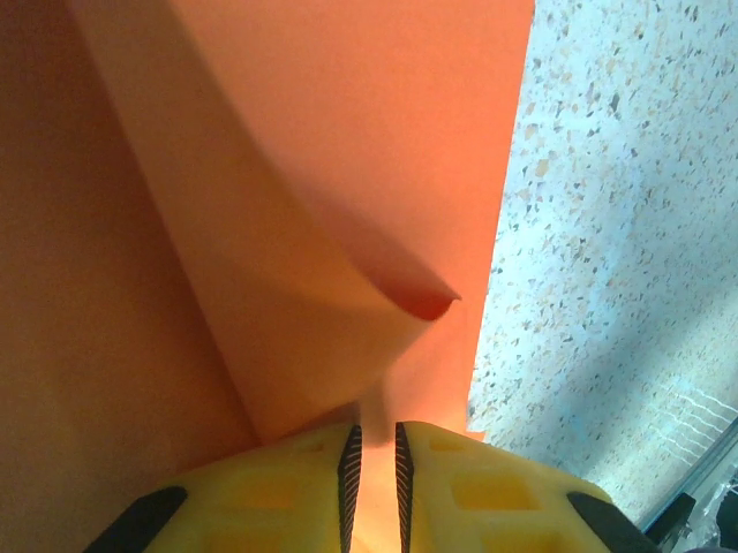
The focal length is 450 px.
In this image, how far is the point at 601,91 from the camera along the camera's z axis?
100 millimetres

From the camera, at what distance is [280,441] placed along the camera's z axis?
7.7cm

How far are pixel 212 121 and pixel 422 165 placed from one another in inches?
1.46

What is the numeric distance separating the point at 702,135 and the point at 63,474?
183 millimetres

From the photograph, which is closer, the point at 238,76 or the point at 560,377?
the point at 238,76

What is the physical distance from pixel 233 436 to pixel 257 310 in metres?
0.024

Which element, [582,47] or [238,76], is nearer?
[238,76]

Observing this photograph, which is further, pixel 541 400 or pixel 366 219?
pixel 541 400

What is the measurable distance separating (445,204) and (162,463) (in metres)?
0.066

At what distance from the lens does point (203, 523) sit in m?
0.055

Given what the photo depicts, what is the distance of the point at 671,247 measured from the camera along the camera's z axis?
0.525ft

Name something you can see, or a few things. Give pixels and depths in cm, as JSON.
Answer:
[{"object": "bright orange folded paper", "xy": [313, 173], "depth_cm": 6.7}]

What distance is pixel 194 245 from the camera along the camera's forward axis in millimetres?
60

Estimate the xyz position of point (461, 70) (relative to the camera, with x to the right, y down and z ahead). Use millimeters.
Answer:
(16, -35, 76)

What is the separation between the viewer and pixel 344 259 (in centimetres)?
7.7

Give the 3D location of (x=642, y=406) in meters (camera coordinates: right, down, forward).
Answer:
(0.131, 0.062, 0.213)

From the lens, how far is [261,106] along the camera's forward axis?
0.194 feet

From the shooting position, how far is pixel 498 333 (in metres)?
0.112
